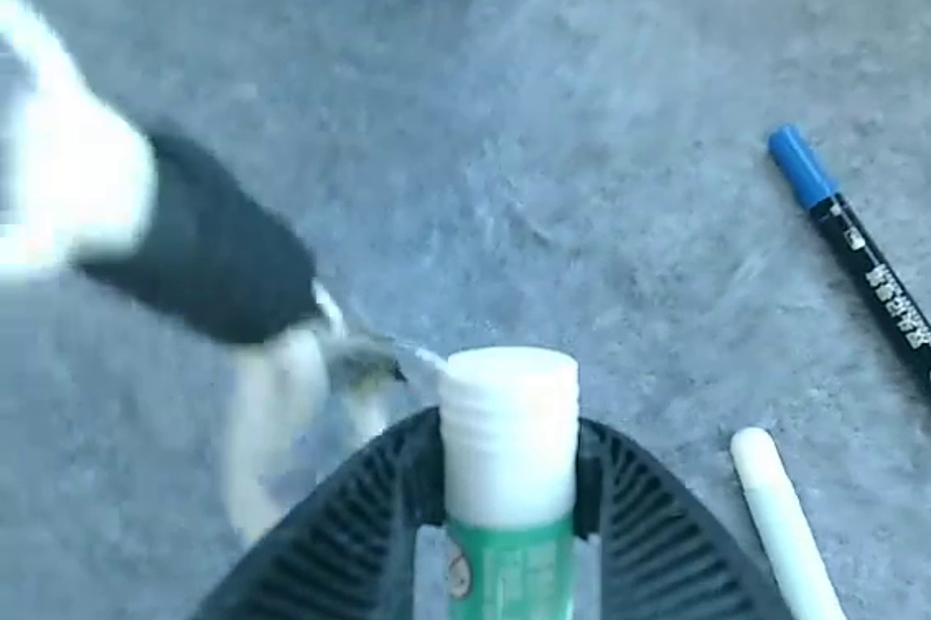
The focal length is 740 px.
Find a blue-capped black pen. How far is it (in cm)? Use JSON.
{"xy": [898, 315], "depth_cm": 19.9}
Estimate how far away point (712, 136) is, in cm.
22.5
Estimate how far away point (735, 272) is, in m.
0.21
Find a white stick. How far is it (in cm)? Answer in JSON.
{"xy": [791, 556], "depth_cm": 18.4}
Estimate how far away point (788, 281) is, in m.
0.21
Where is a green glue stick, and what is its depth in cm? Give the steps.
Location: (508, 441)
Edge pixels: (447, 516), (570, 516)
Size in pixels = 570 - 447 = 123 px
True size ≈ 1.9 cm
Distance = focal length * true size / size in pixels = 740 * 1.9 / 123 = 11.4 cm
